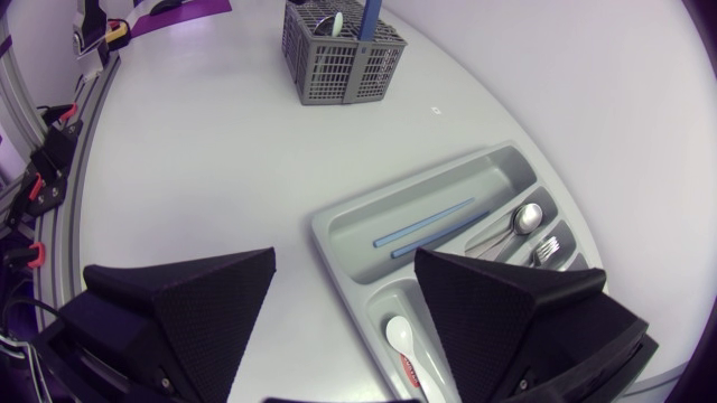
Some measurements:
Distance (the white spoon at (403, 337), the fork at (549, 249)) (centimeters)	28.1
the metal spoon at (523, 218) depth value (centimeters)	32.2
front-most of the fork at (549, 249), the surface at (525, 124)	fork at (549, 249)
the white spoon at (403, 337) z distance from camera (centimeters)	21.8
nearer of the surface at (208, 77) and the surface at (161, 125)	surface at (161, 125)
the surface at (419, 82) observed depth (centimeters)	49.3
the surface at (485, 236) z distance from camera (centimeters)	30.7
